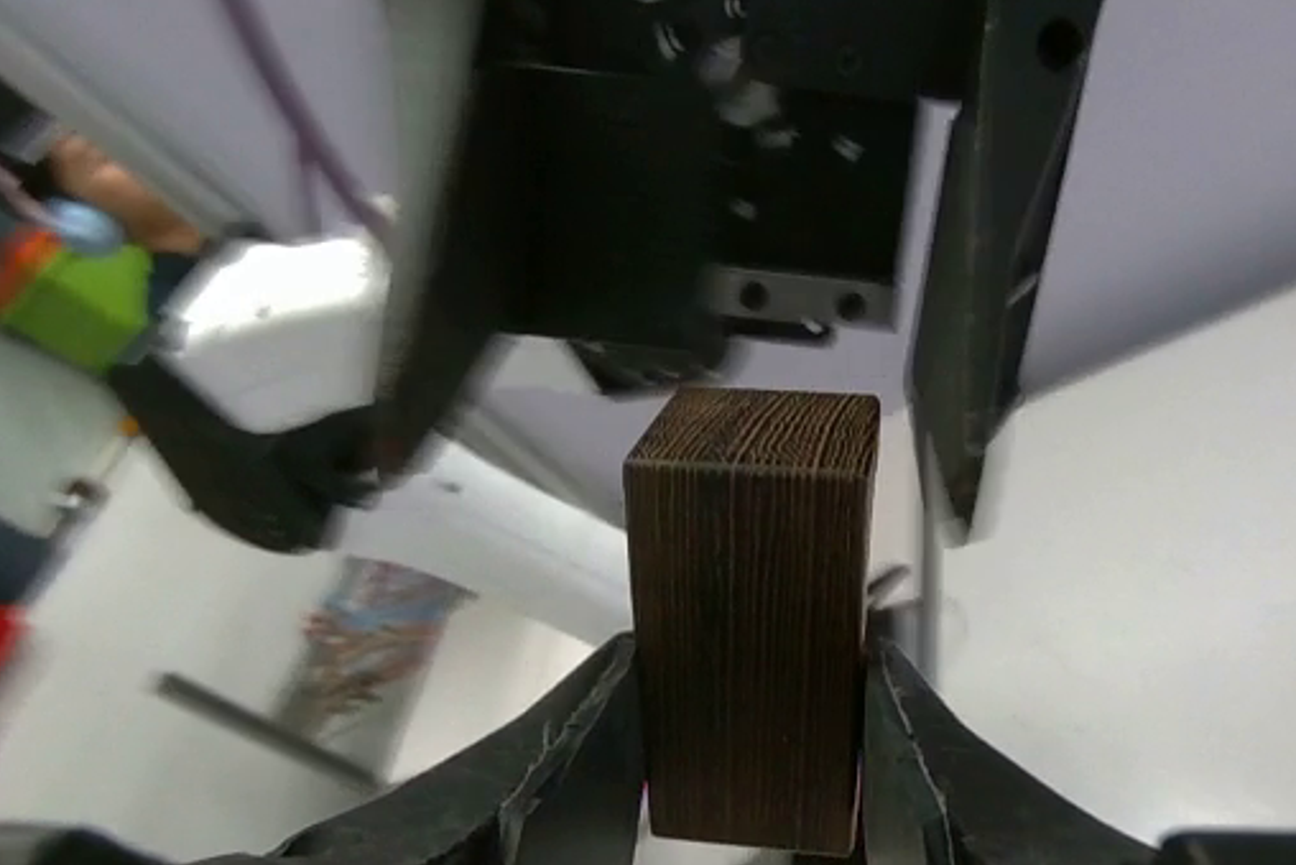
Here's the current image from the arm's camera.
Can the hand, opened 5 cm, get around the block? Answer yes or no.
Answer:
yes
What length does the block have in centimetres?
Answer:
6.4 cm
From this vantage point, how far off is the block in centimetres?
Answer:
12.3 cm
